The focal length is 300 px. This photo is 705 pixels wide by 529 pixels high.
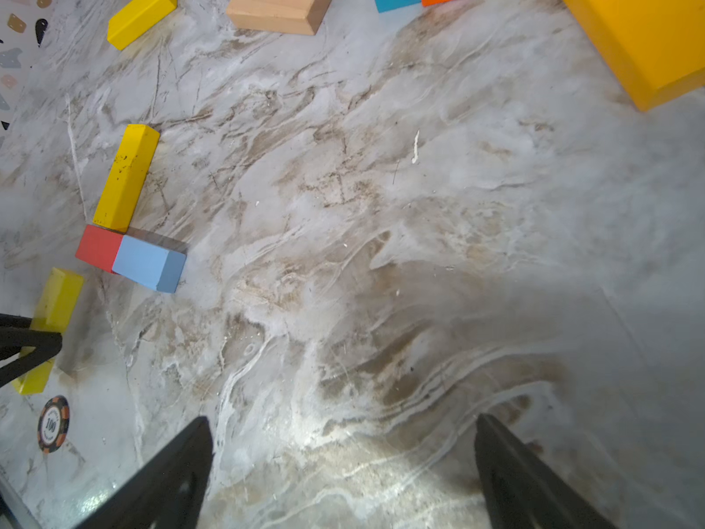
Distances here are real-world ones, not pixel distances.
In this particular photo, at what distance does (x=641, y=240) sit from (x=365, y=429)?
141 millimetres

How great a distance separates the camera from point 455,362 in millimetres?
139

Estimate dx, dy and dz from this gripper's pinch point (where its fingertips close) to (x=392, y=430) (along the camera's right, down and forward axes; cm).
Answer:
(2.1, 2.4, 4.8)

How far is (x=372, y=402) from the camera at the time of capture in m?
0.15

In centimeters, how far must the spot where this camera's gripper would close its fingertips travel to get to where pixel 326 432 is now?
6.8

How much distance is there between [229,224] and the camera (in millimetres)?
210

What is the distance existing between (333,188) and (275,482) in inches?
6.21

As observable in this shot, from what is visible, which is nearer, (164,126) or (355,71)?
(355,71)

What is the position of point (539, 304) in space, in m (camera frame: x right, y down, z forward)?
(0.081, 0.016, 0.131)

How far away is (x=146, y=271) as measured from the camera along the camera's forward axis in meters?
0.21

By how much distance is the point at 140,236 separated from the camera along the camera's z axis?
0.25 meters

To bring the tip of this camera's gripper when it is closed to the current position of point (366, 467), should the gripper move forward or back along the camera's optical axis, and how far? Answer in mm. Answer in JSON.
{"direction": "forward", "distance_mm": 49}

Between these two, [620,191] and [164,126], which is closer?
[620,191]

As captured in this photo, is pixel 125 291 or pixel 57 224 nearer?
pixel 125 291

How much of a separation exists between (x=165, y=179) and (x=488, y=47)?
252mm

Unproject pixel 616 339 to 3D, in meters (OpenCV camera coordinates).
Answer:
(0.103, 0.027, 0.119)

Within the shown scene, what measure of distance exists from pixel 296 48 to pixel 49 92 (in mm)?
405

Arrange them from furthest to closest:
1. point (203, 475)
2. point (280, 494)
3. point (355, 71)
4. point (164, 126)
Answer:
point (164, 126) > point (355, 71) > point (280, 494) > point (203, 475)

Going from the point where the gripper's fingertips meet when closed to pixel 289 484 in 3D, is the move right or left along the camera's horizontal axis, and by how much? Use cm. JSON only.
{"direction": "left", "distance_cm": 3.2}

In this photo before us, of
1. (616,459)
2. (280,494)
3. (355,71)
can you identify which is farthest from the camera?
(355,71)

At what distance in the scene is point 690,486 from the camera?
10.4 centimetres

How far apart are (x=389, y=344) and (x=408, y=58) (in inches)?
6.20

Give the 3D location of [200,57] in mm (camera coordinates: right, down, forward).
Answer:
(-138, -175, 265)

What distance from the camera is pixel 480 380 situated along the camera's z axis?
13.3 centimetres

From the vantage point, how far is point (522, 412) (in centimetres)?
12.6

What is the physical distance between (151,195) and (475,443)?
0.938 feet

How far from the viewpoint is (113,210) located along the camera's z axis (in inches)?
9.62
